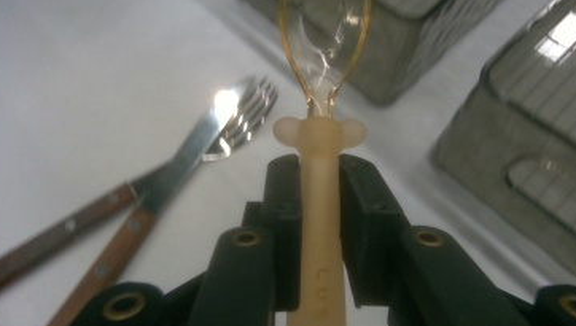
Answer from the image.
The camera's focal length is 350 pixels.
Find the distance between the small spoon at (317, 207) and the camera. In centimetres, please.
Answer: 8.3cm
I want to know how far the spot at pixel (502, 204) is from the camera. In centimetres, please.
Answer: 17.9cm
I want to know how far the spot at pixel (398, 108) is from the camera. In centimetres, please.
Answer: 21.9cm
If I'm looking through this camera, how far away is the spot at pixel (533, 274)? In centimetres, please.
Answer: 17.8cm
